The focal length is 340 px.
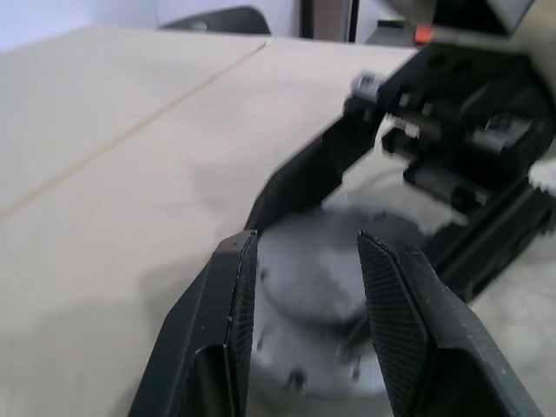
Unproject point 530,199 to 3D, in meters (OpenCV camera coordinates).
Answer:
(0.078, -0.003, 0.104)

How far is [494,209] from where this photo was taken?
105 mm

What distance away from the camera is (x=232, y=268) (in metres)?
0.073

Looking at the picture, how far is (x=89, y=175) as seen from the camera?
253 mm

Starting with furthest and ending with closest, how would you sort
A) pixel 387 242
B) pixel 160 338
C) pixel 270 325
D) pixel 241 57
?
pixel 241 57, pixel 270 325, pixel 387 242, pixel 160 338

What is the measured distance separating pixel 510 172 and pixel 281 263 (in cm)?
8.5

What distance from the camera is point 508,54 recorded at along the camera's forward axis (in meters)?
0.109

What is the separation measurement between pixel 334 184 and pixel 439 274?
69 mm

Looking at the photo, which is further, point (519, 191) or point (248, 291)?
point (519, 191)

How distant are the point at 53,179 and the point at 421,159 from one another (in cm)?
25.1

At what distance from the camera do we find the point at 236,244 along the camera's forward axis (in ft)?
0.274

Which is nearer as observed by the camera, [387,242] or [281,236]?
[387,242]

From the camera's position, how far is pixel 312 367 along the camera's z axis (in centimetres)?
10.5

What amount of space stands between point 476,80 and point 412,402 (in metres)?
0.100

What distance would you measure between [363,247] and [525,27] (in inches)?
3.36

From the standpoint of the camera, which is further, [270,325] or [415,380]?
[270,325]

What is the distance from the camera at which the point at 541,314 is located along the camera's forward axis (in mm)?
157

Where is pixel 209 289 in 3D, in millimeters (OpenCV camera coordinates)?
(-14, 16, 68)

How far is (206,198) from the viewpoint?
0.226m

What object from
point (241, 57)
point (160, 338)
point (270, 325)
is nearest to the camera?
point (160, 338)

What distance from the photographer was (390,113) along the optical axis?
13.2 cm

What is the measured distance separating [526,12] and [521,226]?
63mm

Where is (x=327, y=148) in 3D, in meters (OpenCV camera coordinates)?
(0.021, -0.027, 0.149)
